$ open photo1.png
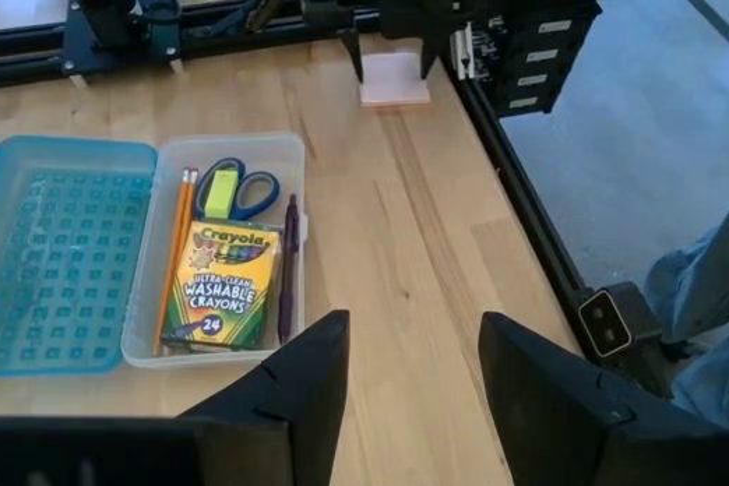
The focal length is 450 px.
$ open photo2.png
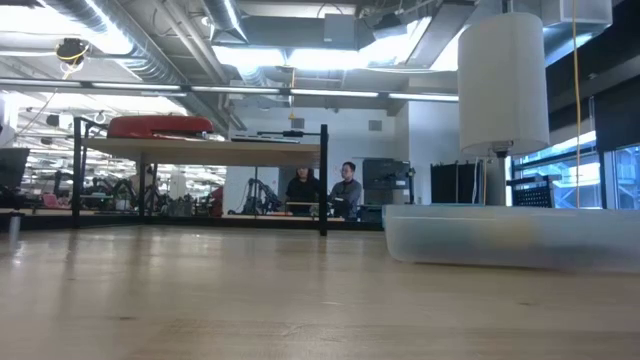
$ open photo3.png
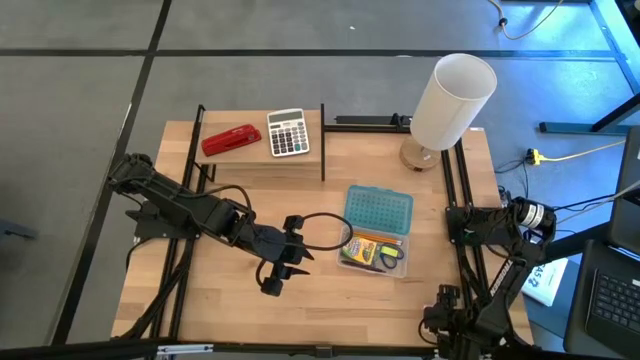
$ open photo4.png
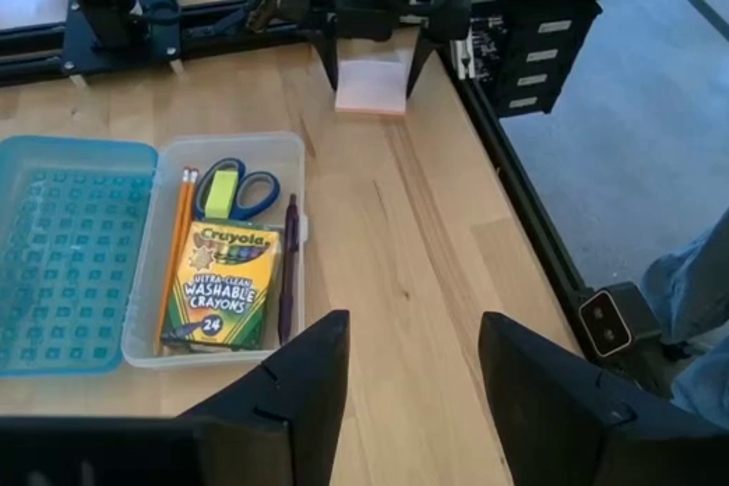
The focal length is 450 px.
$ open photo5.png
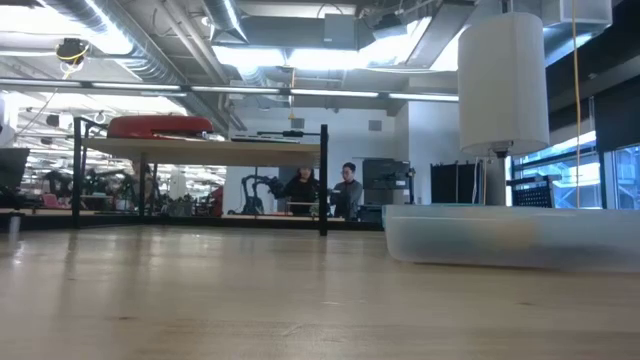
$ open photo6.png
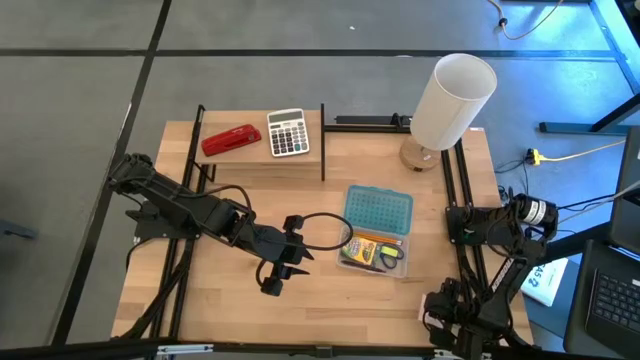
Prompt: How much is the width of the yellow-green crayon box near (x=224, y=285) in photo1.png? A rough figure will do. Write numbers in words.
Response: Seventy-eight millimetres.

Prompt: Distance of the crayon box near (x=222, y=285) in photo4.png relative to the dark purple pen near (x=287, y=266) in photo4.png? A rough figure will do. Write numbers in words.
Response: Fifty-five millimetres.

